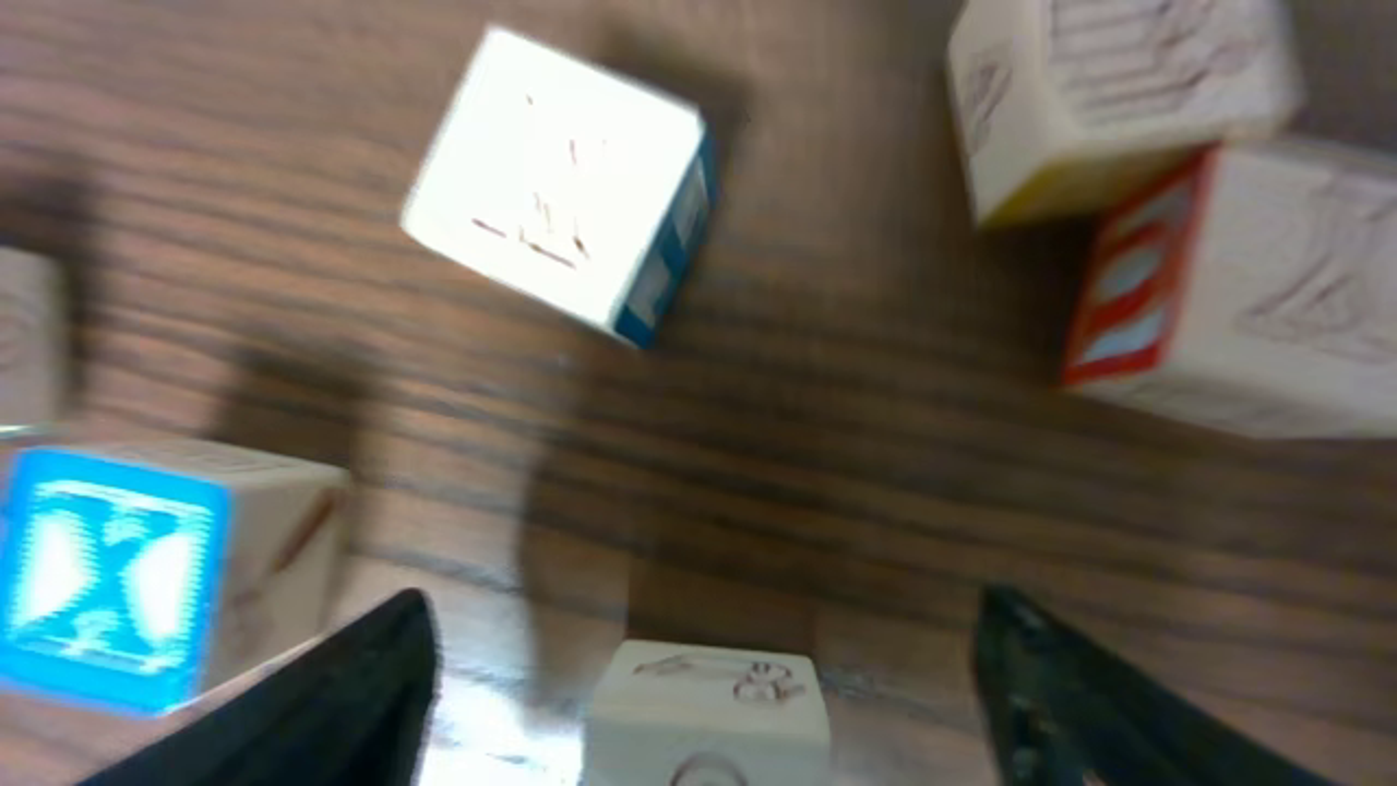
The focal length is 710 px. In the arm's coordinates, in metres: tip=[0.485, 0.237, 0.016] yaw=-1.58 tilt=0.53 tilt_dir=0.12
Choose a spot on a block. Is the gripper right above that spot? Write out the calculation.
Block: pixel (564, 193)
Where the gripper would land: (698, 625)
Gap right in the image ≈ -0.015 m
Gap up in the image ≈ 0.059 m
Image right, in the arm's axes = (cos(yaw), sin(yaw)) = (cos(-1.58), sin(-1.58)) = (-0.009, -1.000)
Image up, in the arm's axes = (-sin(yaw), cos(yaw)) = (1.000, -0.009)
Move = gap right · image right + gap up · image up = -0.015 · (-0.009, -1.000) + 0.059 · (1.000, -0.009) = (0.059, 0.014) m
New position = tip + move = (0.485, 0.237) + (0.059, 0.014) = (0.544, 0.251) m
Distance to move = √(0.059² + 0.014²) = 0.061 m
Lined up (within 0.02 m)? 0.061 ≥ 0.02, so no
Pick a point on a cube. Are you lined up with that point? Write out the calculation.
Cube: pixel (706, 719)
Where the gripper would land: (698, 625)
Gap right in the image ≈ 0.003 m
Gap up in the image ≈ -0.006 m
Image right, in the arm's axes = (cos(yaw), sin(yaw)) = (cos(-1.58), sin(-1.58)) = (-0.009, -1.000)
Image up, in the arm's axes = (-sin(yaw), cos(yaw)) = (1.000, -0.009)
Move = gap right · image right + gap up · image up = 0.003 · (-0.009, -1.000) + (-0.006) · (1.000, -0.009) = (-0.006, -0.003) m
New position = tip + move = (0.485, 0.237) + (-0.006, -0.003) = (0.479, 0.234) m
Distance to move = √((-0.006)² + (-0.003)²) = 0.007 m
Lined up (within 0.02 m)? 0.007 < 0.02, so yes
